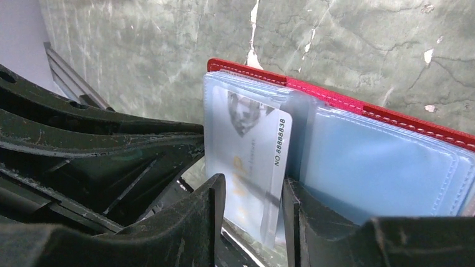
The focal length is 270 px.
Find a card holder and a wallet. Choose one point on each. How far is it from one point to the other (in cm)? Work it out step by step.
Card holder: at (381, 171), depth ~ 10.1 cm
Wallet: at (474, 159), depth ~ 8.2 cm
Offset in the image plane ~ 2.1 cm
Depth offset = 10.1 - 8.2 = 1.9 cm
Distance = sqrt(offset in the image plane**2 + depth offset**2) = sqrt(2.1**2 + 1.9**2) = 2.8 cm
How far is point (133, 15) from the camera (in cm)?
22.8
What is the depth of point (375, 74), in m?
0.10
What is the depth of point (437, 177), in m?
0.09
